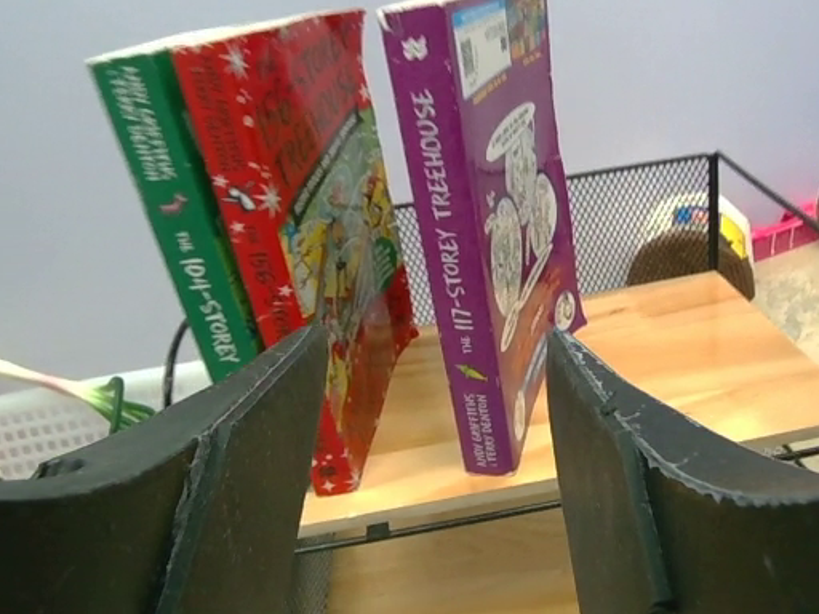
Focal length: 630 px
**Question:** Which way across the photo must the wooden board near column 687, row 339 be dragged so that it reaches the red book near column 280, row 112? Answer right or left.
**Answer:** left

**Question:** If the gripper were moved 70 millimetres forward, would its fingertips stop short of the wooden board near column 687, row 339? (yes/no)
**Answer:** Yes.

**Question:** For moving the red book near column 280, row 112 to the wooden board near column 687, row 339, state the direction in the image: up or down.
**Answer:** down

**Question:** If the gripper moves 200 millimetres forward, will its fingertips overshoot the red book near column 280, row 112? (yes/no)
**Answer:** Yes.

